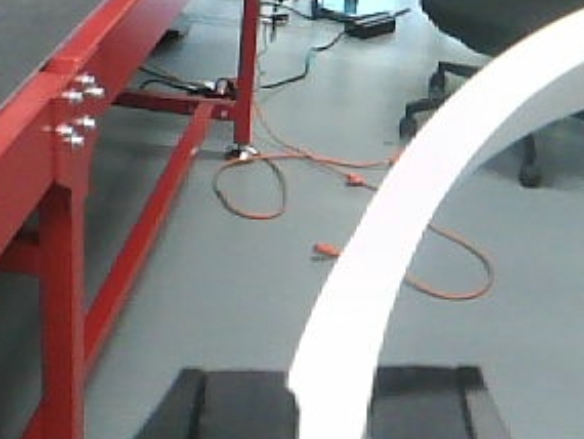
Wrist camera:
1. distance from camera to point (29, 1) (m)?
1.174 m
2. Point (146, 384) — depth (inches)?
69.3 in
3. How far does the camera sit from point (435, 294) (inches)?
81.0 in
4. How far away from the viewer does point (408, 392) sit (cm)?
10.4 cm
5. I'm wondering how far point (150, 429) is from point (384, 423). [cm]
2.3 cm
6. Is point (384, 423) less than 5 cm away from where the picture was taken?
nope
